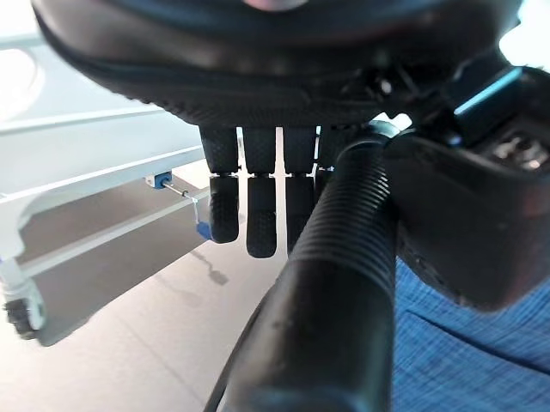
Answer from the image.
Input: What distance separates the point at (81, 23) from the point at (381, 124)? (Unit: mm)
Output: 85 millimetres
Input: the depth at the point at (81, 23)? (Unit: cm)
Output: 4.6 centimetres
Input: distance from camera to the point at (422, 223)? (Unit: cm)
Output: 6.4 centimetres
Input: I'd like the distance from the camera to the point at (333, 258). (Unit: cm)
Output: 6.1 centimetres
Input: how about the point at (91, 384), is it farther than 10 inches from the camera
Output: Yes
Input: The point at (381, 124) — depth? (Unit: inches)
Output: 3.7 inches
